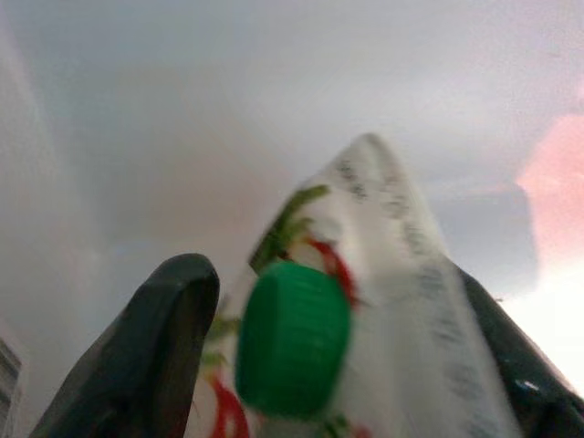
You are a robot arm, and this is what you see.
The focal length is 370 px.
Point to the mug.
Not in the image
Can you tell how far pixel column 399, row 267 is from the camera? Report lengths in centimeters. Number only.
6.7
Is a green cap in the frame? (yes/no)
Yes
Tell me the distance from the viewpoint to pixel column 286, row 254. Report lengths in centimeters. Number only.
8.6
